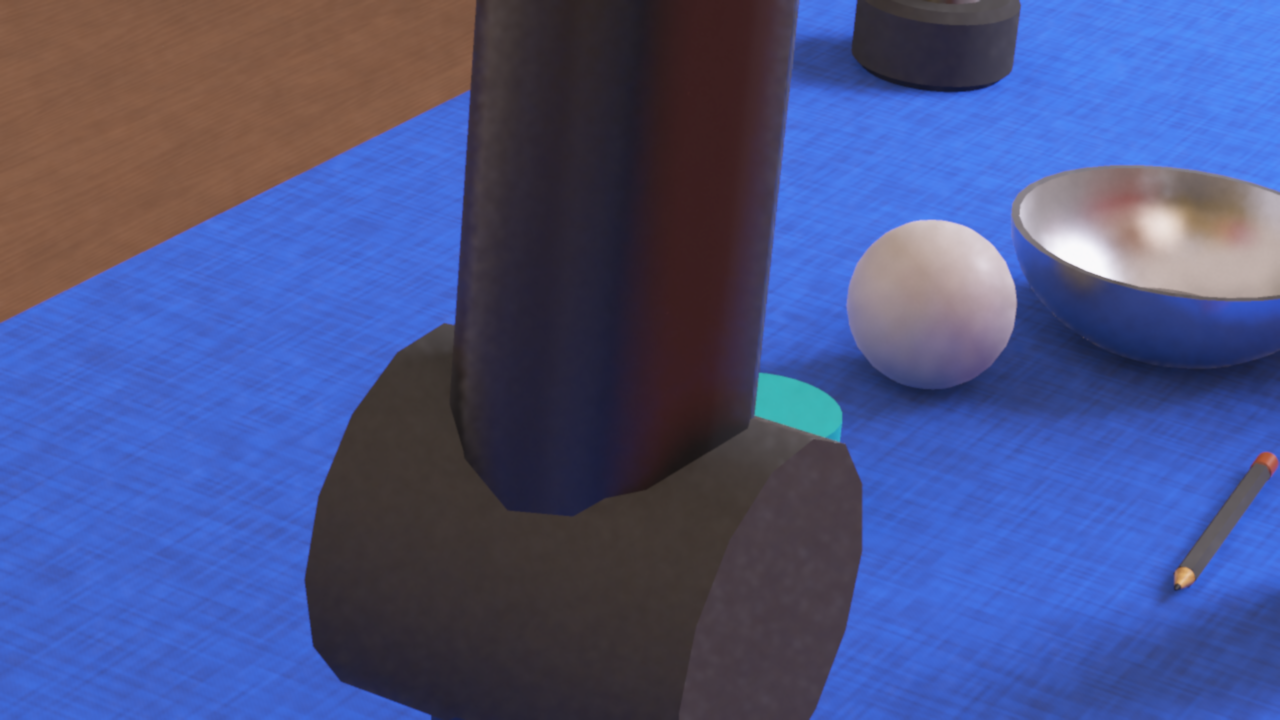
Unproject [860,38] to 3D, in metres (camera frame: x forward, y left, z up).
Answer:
(1.413, -0.092, 0.135)

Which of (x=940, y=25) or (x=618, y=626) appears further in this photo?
(x=940, y=25)

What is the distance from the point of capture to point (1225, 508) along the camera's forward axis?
1062 millimetres

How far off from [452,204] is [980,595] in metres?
0.323

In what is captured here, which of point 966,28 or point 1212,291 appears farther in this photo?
point 966,28

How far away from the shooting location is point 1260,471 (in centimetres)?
108.7

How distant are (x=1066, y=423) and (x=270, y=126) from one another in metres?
2.011

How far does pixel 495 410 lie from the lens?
74.5cm

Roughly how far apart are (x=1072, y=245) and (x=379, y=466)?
0.508 metres

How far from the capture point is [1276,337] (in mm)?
1143

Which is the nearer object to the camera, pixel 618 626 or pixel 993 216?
pixel 618 626

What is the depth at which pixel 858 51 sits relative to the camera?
4.647ft

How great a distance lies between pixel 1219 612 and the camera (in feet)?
3.327

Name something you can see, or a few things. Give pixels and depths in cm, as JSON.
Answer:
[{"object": "bowl", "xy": [1155, 251], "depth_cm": 123.0}]

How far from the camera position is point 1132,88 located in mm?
1426

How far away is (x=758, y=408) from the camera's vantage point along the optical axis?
1.047 metres

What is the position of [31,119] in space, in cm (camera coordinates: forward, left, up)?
(303.5, 54.7, 21.6)

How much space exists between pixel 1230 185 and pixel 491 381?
0.546 metres
